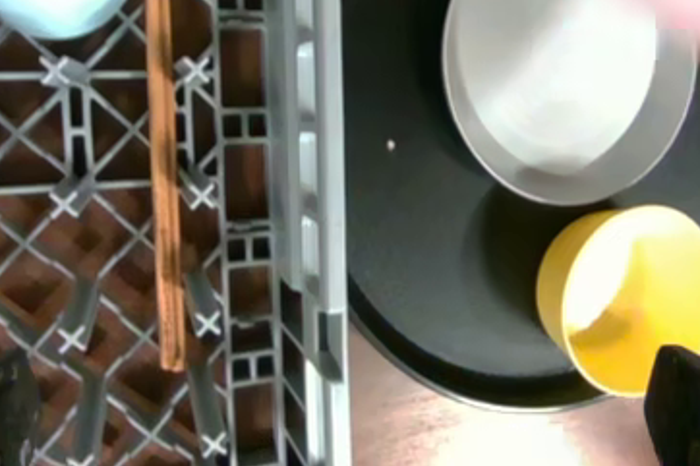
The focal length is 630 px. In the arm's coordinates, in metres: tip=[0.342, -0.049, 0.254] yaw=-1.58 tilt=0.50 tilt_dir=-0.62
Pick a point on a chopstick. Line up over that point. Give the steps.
Chopstick: at (163, 142)
Going straight down, the gripper lands at: (205, 201)
Offset right in the picture ~ -0.021 m
Offset up in the picture ~ 0.031 m
Picture right, in the arm's axes = (cos(yaw), sin(yaw)) = (cos(-1.58), sin(-1.58)) = (-0.009, -1.000)
Picture up, in the arm's axes = (-sin(yaw), cos(yaw)) = (1.000, -0.009)
Move = offset right * picture right + offset up * picture up = -0.021 * (-0.009, -1.000) + 0.031 * (1.000, -0.009) = (0.031, 0.021) m
New position = tip + move = (0.342, -0.049) + (0.031, 0.021) = (0.373, -0.028) m
Length of the move = sqrt(0.031**2 + 0.021**2) = 0.037 m
Lined up before the move (within 0.02 m)? 0.037 >= 0.02, so no
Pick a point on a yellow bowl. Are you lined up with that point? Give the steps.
Yellow bowl: at (627, 292)
Going straight down, the gripper lands at: (205, 201)
Offset right in the picture ~ 0.289 m
Offset up in the picture ~ -0.073 m
Picture right, in the arm's axes = (cos(yaw), sin(yaw)) = (cos(-1.58), sin(-1.58)) = (-0.009, -1.000)
Picture up, in the arm's axes = (-sin(yaw), cos(yaw)) = (1.000, -0.009)
Move = offset right * picture right + offset up * picture up = 0.289 * (-0.009, -1.000) + (-0.073) * (1.000, -0.009) = (-0.076, -0.288) m
New position = tip + move = (0.342, -0.049) + (-0.076, -0.288) = (0.266, -0.337) m
Length of the move = sqrt((-0.076)**2 + (-0.288)**2) = 0.298 m
Lined up (within 0.02 m)? 0.298 >= 0.02, so no
